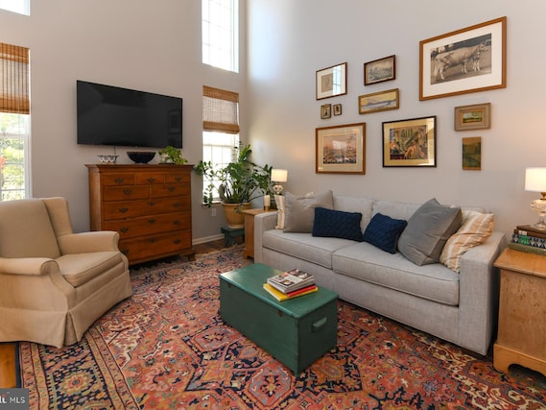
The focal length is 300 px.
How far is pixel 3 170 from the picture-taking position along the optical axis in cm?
308

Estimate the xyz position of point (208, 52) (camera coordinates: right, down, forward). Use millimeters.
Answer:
(-1027, -2435, 4738)

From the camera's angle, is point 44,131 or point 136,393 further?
point 44,131

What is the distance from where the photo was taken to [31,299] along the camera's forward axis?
2.03 m

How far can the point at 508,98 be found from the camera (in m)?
2.54

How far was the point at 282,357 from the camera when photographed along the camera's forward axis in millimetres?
1799

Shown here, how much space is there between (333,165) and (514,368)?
262 centimetres

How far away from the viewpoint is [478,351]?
1.90 meters

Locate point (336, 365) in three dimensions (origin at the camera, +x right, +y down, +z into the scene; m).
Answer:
(0.39, 0.99, 1.85)

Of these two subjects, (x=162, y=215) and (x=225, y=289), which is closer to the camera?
(x=225, y=289)

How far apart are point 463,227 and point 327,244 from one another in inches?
44.1

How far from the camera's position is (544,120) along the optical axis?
7.88ft

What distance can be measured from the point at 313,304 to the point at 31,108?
11.5 feet

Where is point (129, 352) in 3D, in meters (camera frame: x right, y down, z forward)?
(-0.96, 0.99, 1.97)

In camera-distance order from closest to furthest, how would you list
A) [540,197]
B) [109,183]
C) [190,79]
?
[540,197] → [109,183] → [190,79]

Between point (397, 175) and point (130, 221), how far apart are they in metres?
3.00

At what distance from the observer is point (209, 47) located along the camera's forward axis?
4739 millimetres

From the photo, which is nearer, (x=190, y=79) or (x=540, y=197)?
(x=540, y=197)

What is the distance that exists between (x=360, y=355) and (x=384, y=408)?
0.43m

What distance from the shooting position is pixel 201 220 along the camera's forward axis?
4.76 metres

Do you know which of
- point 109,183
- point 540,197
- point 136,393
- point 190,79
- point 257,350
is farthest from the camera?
point 190,79

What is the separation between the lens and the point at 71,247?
2642 millimetres

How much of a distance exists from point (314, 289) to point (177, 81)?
3693mm
